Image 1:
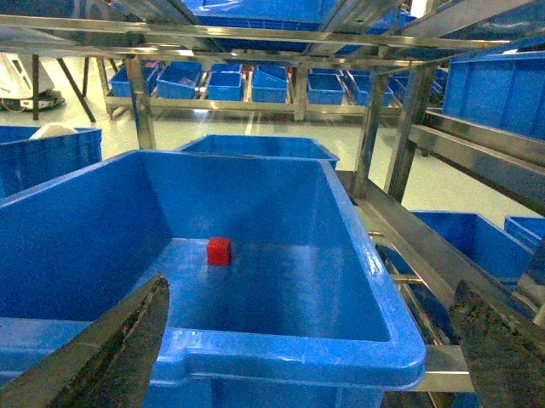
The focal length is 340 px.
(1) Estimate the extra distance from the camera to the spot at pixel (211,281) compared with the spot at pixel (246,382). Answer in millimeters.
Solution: 332 mm
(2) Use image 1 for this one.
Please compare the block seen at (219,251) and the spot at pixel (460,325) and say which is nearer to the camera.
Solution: the spot at pixel (460,325)
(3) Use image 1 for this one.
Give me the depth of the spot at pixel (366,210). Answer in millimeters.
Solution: 950 mm
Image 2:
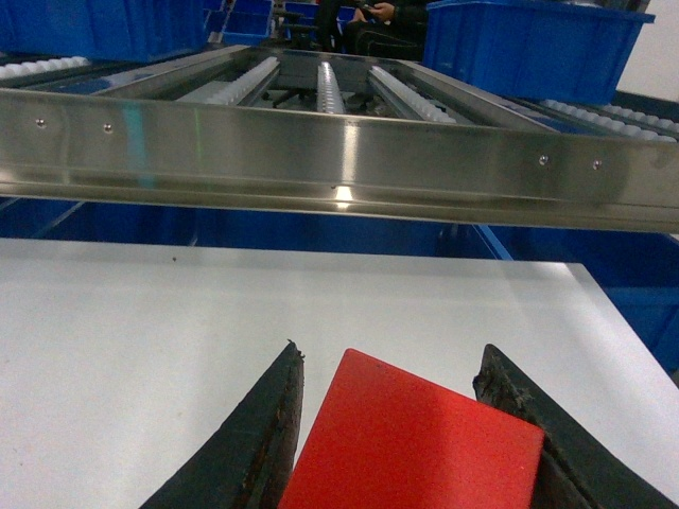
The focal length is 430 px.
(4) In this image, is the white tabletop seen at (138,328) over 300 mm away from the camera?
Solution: yes
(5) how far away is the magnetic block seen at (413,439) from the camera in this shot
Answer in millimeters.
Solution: 68 mm
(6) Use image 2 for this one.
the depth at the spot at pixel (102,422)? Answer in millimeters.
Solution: 326 mm
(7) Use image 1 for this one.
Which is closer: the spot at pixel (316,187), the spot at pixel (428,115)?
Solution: the spot at pixel (316,187)
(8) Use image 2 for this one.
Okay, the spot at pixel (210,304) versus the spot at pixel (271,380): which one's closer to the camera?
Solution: the spot at pixel (271,380)
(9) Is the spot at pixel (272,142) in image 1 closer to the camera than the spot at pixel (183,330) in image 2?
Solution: no
